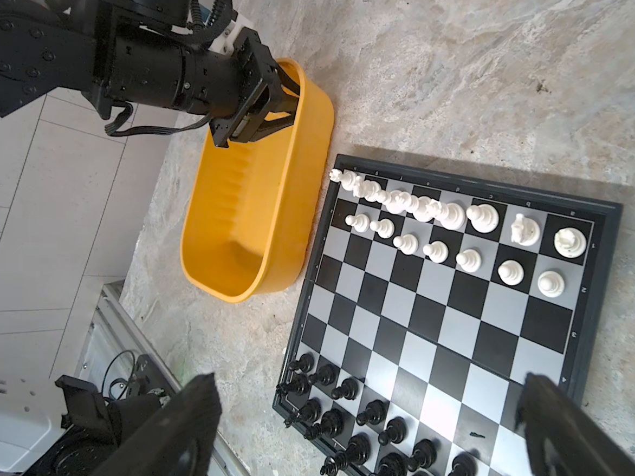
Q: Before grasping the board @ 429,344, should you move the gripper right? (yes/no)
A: Yes
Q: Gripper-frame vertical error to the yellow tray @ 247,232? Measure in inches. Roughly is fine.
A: Down 7 inches
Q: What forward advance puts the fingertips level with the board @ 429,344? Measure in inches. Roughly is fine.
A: 6 inches
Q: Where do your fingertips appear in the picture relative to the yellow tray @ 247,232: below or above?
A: Below
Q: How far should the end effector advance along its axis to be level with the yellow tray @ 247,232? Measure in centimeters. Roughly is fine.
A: 34 centimeters
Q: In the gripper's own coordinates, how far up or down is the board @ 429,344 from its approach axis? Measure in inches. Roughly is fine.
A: Down 6 inches
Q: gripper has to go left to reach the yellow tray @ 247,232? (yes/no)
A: Yes
